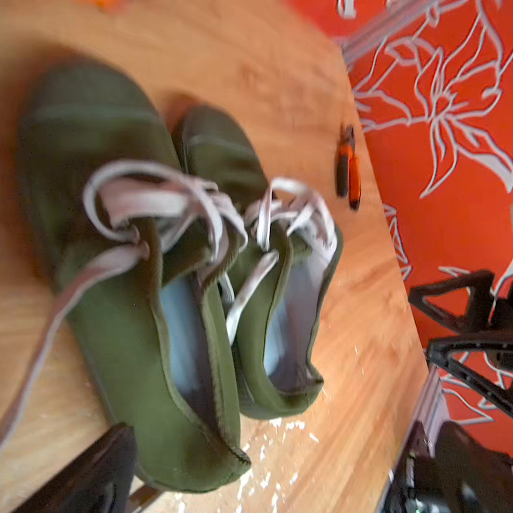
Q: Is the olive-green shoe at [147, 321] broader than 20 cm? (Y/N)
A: N
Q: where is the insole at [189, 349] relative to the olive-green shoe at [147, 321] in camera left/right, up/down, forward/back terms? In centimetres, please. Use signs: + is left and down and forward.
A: [-1.4, 2.2, 2.9]
